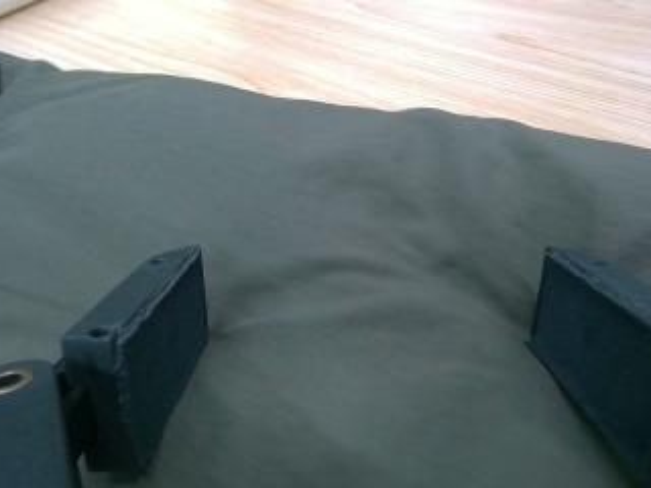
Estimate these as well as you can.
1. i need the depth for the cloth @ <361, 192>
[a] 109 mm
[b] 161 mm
b
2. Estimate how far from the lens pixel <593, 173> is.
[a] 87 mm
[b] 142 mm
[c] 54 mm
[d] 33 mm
b
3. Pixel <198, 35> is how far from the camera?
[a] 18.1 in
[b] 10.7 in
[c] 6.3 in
b
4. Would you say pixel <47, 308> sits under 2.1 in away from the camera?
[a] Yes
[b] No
b
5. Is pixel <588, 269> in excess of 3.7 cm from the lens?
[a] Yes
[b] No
a
